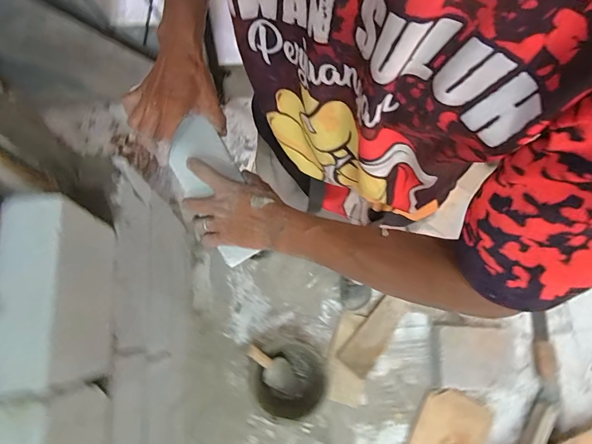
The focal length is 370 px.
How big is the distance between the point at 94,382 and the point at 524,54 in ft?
2.18

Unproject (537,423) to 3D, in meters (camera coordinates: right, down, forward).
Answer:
(0.757, 0.630, 1.146)

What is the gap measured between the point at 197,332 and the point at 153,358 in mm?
335

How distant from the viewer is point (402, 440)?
1160 mm

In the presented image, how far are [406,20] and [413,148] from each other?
0.438 ft

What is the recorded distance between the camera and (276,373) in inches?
44.89

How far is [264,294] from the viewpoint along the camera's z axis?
49.52 inches

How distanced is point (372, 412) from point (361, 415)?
39 mm

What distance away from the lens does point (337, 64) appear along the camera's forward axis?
27.8 cm

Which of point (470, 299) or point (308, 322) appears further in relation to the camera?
point (308, 322)

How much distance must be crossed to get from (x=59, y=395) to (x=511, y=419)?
1280 mm

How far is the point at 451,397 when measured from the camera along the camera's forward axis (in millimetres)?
1204

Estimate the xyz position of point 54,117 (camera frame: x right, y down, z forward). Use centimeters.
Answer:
(-88.6, -38.4, 138.1)

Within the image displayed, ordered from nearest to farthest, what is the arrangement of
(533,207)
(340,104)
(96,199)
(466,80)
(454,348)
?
(466,80)
(533,207)
(340,104)
(96,199)
(454,348)

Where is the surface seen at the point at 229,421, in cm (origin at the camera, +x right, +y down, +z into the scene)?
(-20.5, 62.2, 115.8)

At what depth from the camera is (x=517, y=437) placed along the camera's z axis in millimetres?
1157

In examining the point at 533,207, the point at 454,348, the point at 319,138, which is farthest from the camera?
the point at 454,348

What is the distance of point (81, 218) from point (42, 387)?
23.4 centimetres

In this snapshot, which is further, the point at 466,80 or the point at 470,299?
the point at 470,299

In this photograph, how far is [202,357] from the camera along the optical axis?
3.850 feet

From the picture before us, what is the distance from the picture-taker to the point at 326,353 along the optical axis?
1.21 meters

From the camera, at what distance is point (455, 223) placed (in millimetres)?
546

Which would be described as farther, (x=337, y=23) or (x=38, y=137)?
(x=38, y=137)
